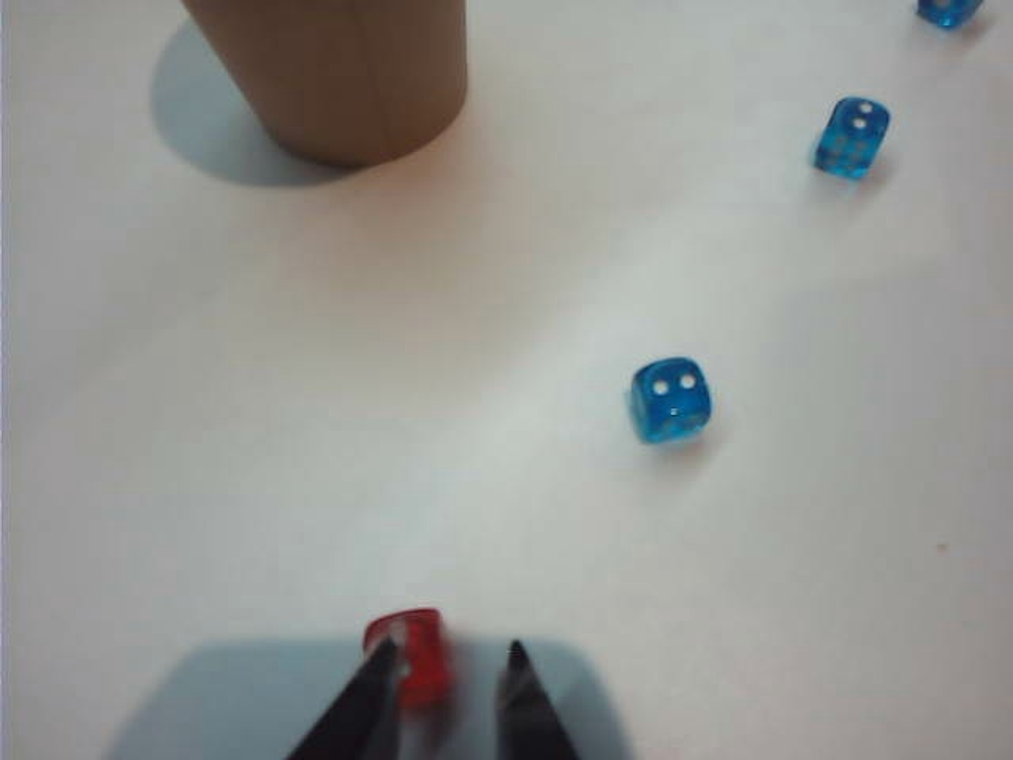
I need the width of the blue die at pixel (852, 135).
11 mm
